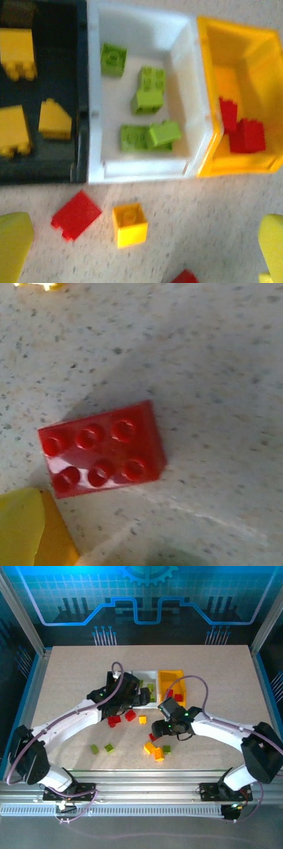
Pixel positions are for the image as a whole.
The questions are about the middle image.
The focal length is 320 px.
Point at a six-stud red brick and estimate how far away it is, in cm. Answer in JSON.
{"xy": [103, 457], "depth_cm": 13.0}
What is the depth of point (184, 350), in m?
0.14
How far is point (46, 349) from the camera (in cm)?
15.3
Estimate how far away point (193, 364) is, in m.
0.14
